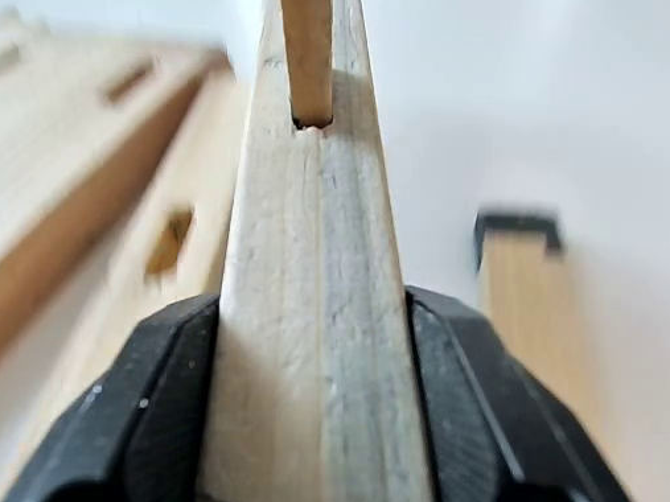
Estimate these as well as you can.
Q1. Please estimate how far the spot at 242,260 lies from the spot at 358,477. [metres]
A1. 0.049 m

Q2. What is the Euclidean distance between the spot at 214,465 and the spot at 356,418? [metres]
A2. 0.025 m

Q3. How far from the spot at 432,362 is the spot at 484,365? [metres]
A3. 0.012 m

Q4. Tell me how far into the scene the spot at 242,260 sits, measured from the camera. [metres]
A4. 0.089 m

